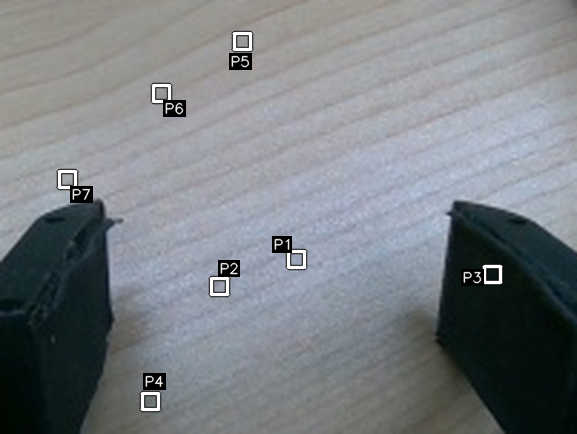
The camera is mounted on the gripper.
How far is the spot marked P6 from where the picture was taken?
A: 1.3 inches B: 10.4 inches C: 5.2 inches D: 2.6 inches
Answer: C
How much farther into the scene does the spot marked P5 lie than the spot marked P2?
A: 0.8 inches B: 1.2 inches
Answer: B
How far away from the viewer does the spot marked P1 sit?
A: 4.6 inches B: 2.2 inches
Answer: A
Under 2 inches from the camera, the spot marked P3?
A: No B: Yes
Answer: A
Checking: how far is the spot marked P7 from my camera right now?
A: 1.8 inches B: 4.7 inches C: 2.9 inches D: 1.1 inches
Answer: B
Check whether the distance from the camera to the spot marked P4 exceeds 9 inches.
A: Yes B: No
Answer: B
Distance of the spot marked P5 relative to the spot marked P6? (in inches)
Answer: 0.9 inches
